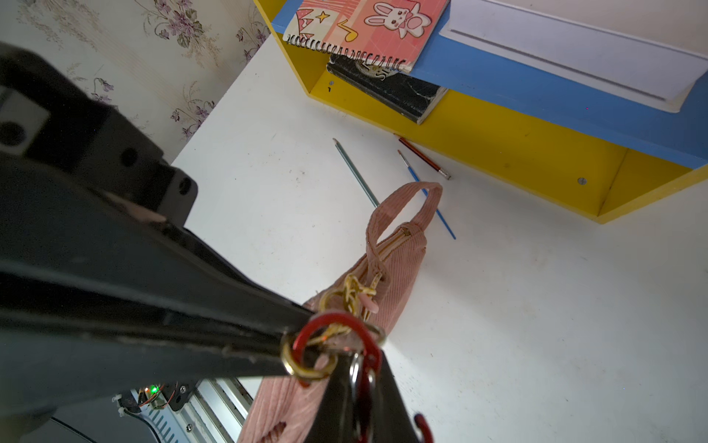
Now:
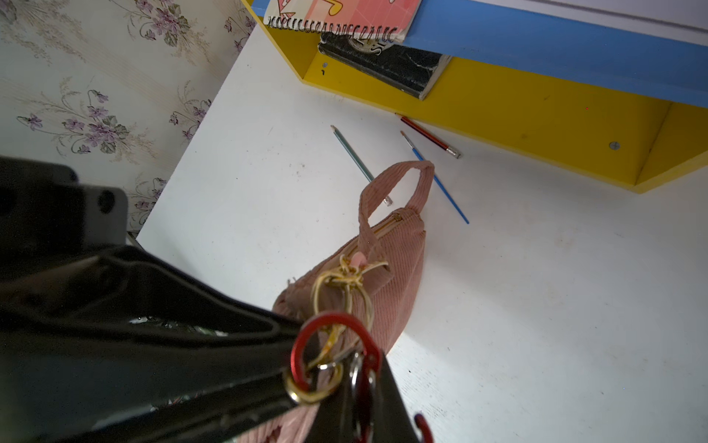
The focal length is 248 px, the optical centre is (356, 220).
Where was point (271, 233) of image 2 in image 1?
[266, 234]
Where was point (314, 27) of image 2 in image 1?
[331, 49]
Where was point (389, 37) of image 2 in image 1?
[399, 67]
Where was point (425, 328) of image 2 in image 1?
[411, 334]
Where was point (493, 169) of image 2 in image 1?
[479, 192]
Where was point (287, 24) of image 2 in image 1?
[305, 44]
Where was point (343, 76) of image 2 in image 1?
[347, 95]
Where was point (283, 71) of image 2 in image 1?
[290, 84]
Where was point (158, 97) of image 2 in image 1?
[163, 93]
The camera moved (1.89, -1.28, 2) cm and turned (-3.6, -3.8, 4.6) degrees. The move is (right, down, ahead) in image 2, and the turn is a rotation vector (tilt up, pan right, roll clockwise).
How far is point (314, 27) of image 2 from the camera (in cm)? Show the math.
Same point in image 1: (331, 49)
Lens distortion: small, but non-square pixels can throw off triangulation
Depth ≈ 27.4 cm
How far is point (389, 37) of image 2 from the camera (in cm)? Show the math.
Same point in image 1: (399, 67)
Lens distortion: small, but non-square pixels can throw off triangulation
Depth ≈ 23.9 cm
